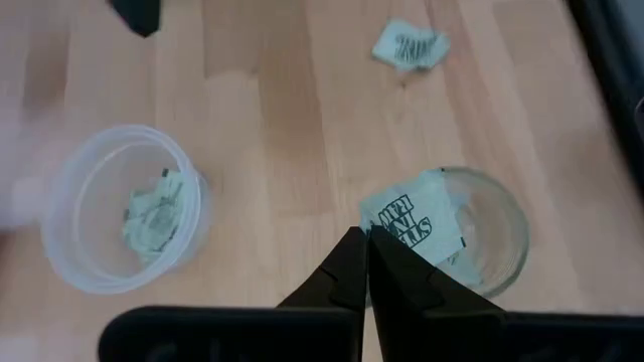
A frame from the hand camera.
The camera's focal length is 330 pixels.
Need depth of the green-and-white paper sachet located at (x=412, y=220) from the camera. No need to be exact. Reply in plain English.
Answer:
That's 10cm.
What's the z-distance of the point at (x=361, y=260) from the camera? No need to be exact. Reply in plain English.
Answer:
It's about 8cm away.
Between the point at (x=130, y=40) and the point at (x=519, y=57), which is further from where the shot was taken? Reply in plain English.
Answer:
The farther one is the point at (x=130, y=40).
